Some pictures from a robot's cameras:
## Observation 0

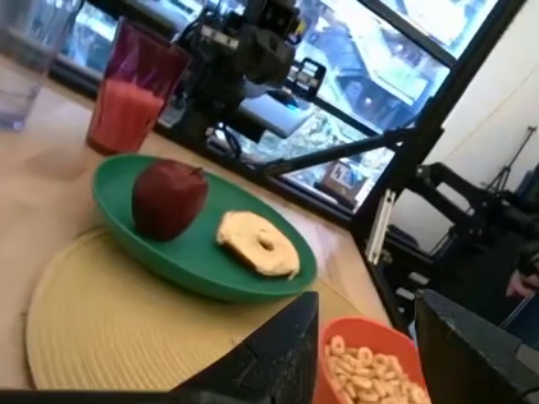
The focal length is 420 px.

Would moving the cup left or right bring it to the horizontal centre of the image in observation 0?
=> Right.
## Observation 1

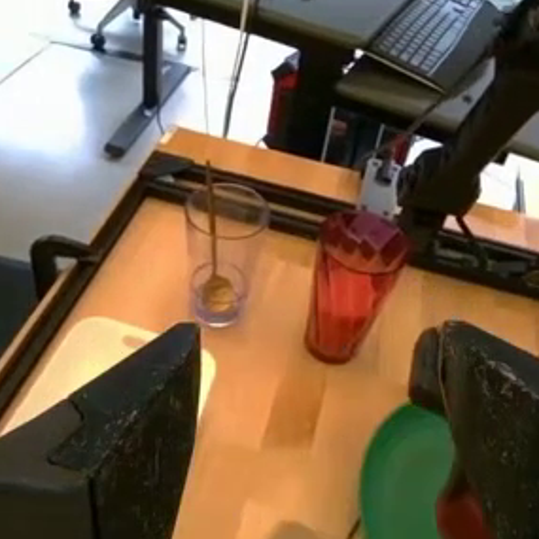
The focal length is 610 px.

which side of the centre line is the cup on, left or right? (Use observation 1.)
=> Right.
